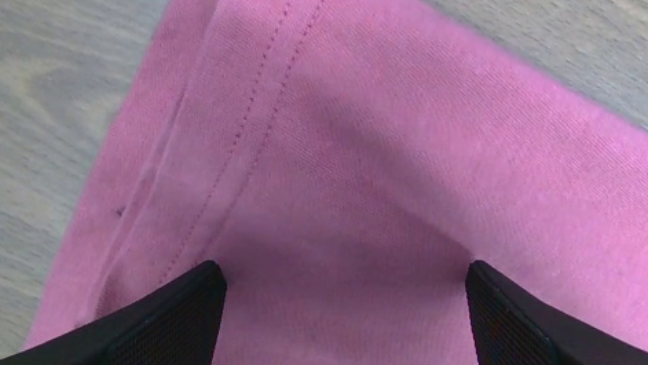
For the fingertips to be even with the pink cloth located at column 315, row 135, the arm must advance 2.6 cm.
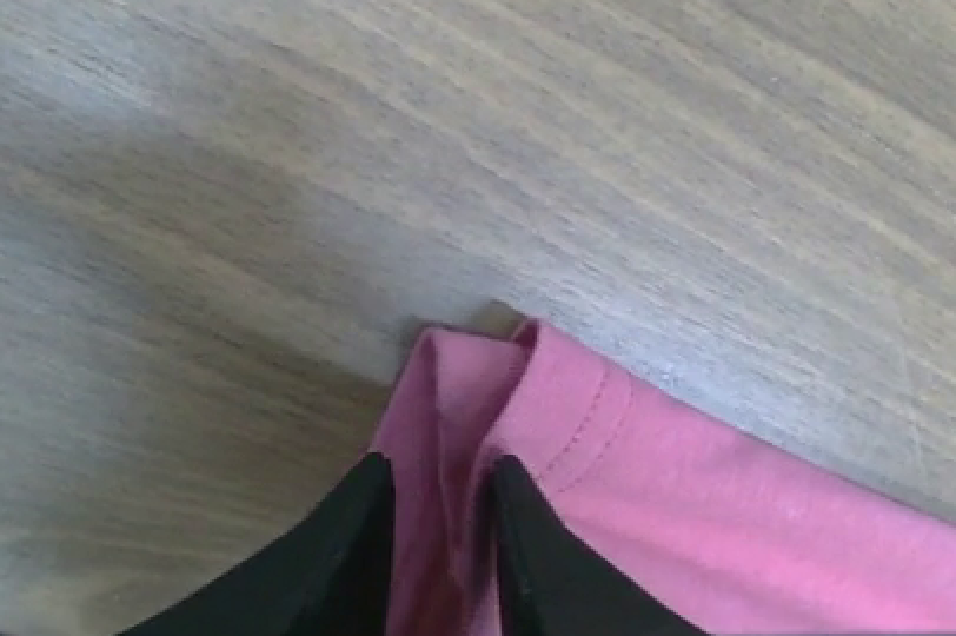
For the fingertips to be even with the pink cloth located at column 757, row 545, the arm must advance 0.6 cm.
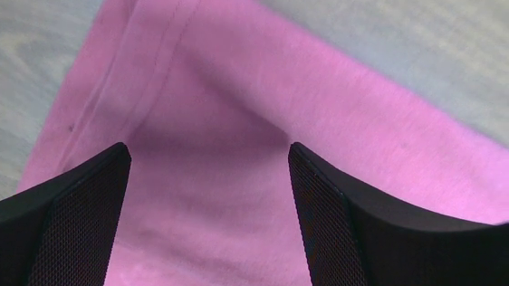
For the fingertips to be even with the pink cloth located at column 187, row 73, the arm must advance 2.7 cm.
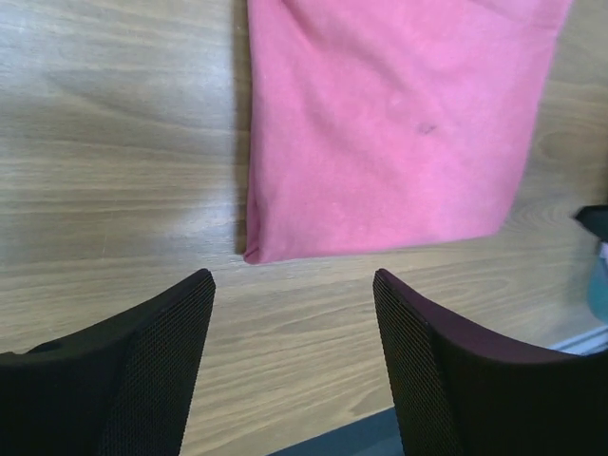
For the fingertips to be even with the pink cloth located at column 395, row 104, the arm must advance 13.5 cm.
